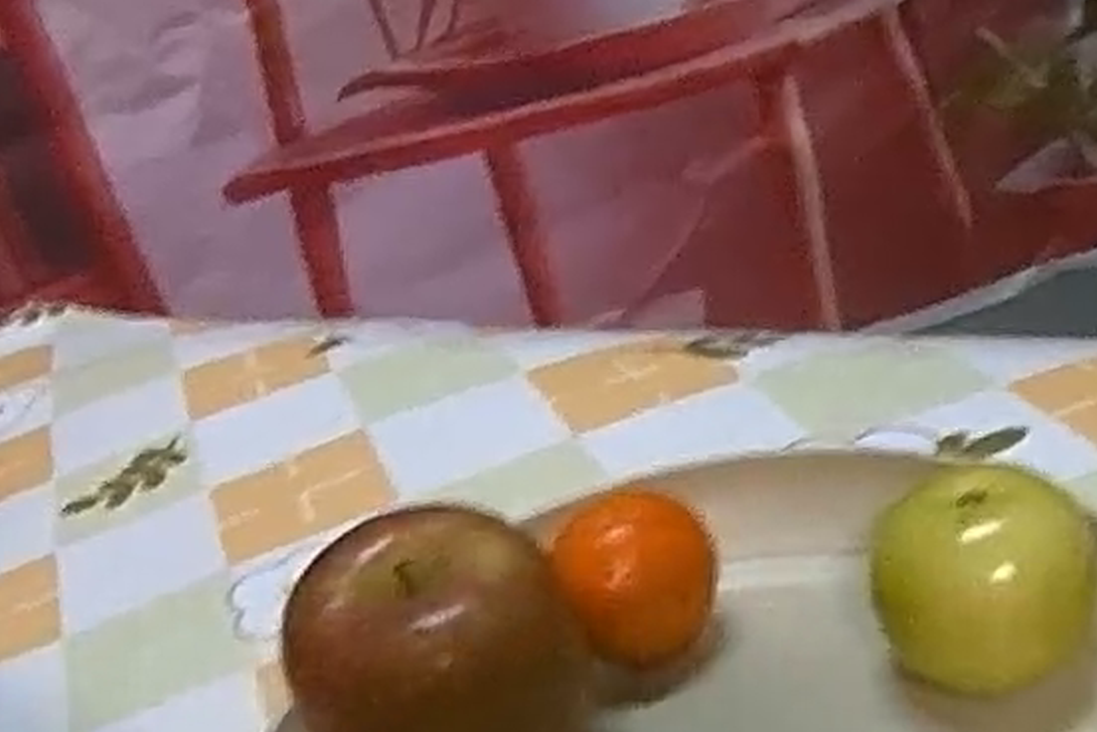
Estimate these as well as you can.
### Suppose a camera move to centre the green apple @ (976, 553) is too large. Which side of centre will the green apple end up on, right or left?
left

### Nudging the green apple so it sits further from the image's vertical centre line means moving it which way, left or right?
right

